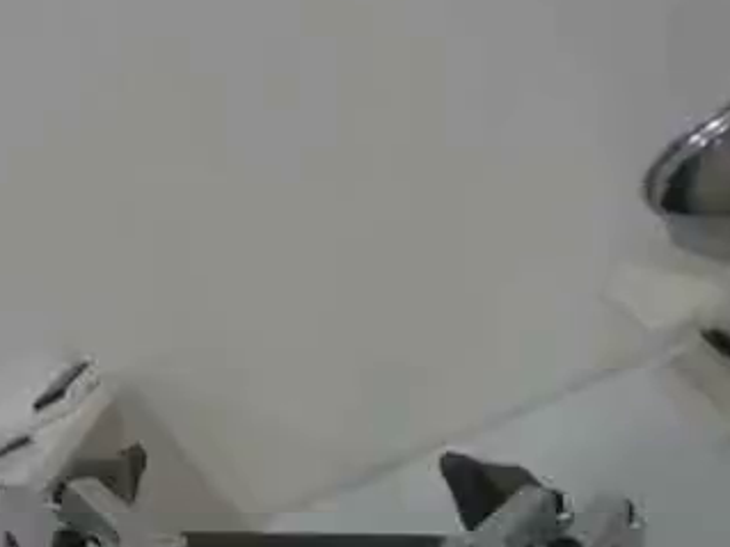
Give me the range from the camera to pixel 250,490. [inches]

It's roughly 30.5 inches from the lens.

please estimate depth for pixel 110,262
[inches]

Somewhere near 28.0 inches.

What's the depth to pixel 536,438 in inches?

Close to 27.1 inches.

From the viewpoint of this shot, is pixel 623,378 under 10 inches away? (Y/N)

N

